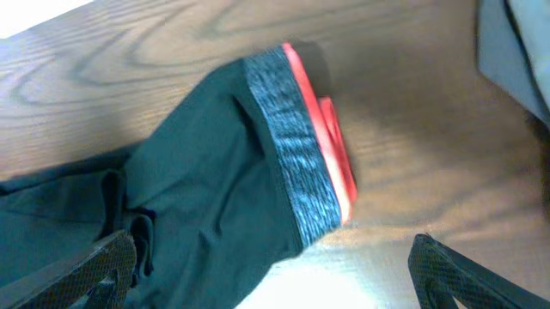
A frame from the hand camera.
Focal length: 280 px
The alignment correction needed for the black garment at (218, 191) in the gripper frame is 0.05 meters left and 0.07 meters down.
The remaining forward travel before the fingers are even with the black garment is 0.15 meters.
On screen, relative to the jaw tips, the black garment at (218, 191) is higher.
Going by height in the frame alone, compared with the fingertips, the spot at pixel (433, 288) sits lower.
